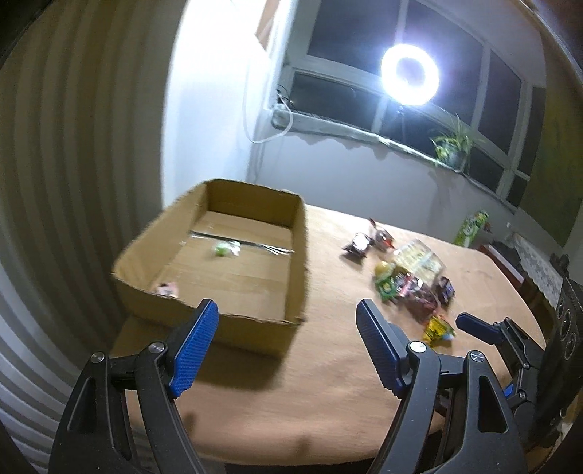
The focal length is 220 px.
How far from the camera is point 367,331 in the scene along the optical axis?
0.092 meters

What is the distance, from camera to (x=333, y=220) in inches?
17.99

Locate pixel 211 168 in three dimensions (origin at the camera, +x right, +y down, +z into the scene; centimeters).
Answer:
(-15.0, -14.6, 41.1)

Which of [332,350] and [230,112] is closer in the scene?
[332,350]

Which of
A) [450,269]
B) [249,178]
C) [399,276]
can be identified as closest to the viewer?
[399,276]

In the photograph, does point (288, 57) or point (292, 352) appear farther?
point (288, 57)

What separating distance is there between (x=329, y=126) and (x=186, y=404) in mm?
873

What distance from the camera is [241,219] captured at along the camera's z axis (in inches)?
14.58

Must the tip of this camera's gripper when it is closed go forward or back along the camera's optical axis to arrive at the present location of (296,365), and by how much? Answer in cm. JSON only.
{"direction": "forward", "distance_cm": 5.2}

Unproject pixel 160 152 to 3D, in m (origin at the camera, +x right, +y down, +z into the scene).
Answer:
(-0.134, -0.096, 0.198)

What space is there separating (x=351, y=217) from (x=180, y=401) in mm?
464

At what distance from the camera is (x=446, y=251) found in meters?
0.469

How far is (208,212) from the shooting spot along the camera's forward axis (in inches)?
14.49

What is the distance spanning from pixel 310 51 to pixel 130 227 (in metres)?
1.581

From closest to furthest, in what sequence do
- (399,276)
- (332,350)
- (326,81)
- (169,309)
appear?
(169,309), (332,350), (399,276), (326,81)

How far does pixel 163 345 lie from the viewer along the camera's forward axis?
71 millimetres

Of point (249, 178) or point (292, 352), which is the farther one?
point (249, 178)

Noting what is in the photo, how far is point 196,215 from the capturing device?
1.082 feet

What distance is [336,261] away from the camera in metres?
0.336

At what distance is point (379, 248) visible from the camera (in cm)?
39.1

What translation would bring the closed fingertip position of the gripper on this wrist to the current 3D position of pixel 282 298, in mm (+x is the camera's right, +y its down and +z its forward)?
(-5, 28, 117)

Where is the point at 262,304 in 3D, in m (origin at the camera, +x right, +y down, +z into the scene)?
(-0.026, 0.066, 0.233)

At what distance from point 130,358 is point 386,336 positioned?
102 millimetres

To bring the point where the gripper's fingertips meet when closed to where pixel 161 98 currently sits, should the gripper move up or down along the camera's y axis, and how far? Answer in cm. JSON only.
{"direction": "up", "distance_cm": 18.0}

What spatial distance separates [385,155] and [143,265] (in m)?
0.888

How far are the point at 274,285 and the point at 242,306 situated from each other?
53 mm

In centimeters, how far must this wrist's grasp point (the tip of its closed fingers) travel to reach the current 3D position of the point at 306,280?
6.7
